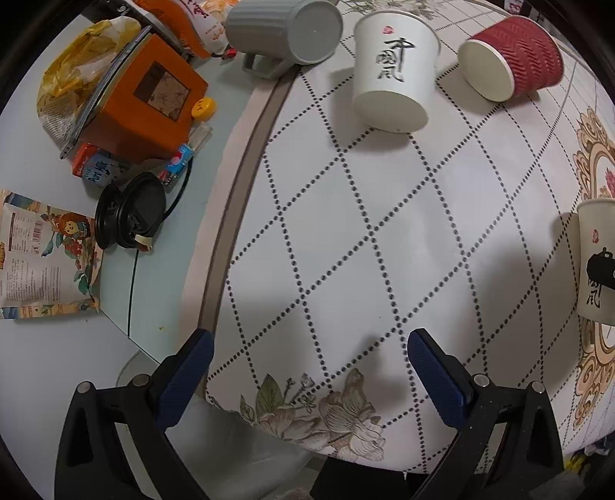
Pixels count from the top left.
farther one between the spot at pixel column 429, row 345 and the spot at pixel column 281, row 370	the spot at pixel column 281, row 370
the spot at pixel column 269, row 194 camera range	183 mm
front-most of the spot at pixel column 224, row 72, the spot at pixel column 437, row 204	the spot at pixel column 437, row 204
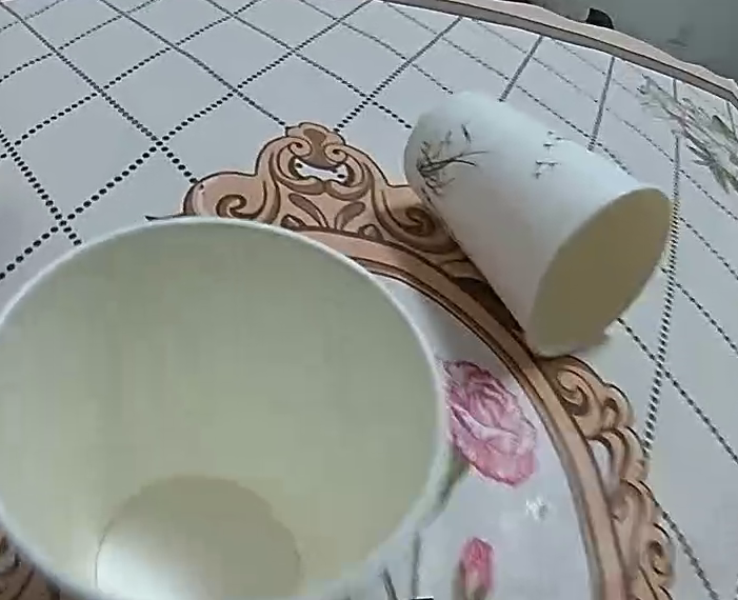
farther one between the spot at pixel column 654, row 583 and the spot at pixel column 402, row 1	the spot at pixel column 402, row 1
the spot at pixel column 422, row 378 camera range	108 mm
front-most of the spot at pixel column 517, row 196, the spot at pixel column 672, row 297	the spot at pixel column 517, row 196
